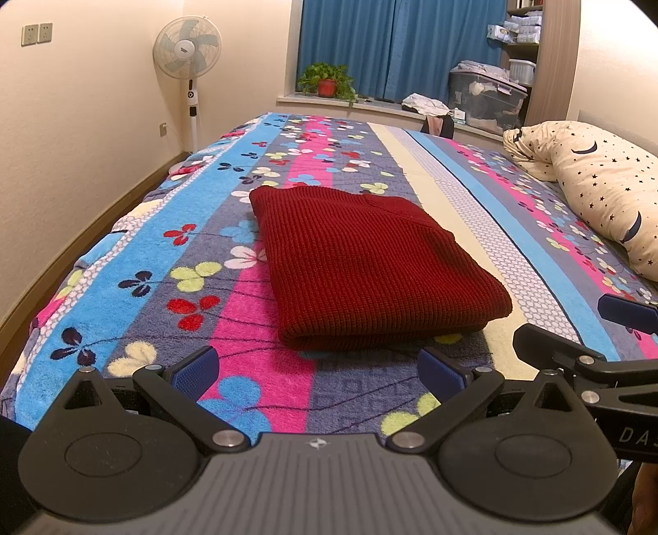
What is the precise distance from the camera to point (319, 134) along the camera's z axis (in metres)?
1.162

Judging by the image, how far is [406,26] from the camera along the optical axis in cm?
195.4

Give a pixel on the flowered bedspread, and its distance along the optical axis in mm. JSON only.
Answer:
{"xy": [163, 264], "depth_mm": 405}

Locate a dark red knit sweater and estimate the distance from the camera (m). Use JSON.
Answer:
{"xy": [370, 264], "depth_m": 0.319}

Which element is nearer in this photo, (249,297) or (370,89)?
(249,297)

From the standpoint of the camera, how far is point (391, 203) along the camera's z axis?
46.9 centimetres

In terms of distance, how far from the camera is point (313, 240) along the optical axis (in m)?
0.337

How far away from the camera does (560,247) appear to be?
0.654 metres

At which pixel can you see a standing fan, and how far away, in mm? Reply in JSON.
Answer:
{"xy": [186, 52], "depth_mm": 1385}

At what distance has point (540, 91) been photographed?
5.265ft

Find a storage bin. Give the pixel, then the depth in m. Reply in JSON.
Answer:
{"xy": [485, 98], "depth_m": 1.838}

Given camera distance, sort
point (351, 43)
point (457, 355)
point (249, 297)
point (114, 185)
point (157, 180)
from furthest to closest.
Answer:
point (351, 43), point (157, 180), point (114, 185), point (249, 297), point (457, 355)

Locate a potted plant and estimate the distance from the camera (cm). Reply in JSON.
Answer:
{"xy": [326, 80], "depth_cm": 198.3}

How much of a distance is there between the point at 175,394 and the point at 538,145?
1.776 m

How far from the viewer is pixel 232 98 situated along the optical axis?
6.111 feet

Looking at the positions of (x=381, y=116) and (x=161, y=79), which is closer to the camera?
(x=161, y=79)

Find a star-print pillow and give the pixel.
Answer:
(600, 192)

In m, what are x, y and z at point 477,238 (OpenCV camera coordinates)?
(0.329, -0.078, 0.585)

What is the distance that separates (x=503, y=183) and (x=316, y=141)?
2.523 feet

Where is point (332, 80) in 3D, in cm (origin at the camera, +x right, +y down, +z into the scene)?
(8.7, -148.6, 199.9)

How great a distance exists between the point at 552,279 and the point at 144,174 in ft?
6.934

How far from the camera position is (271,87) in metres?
1.851

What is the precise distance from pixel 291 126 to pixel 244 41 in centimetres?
108.1
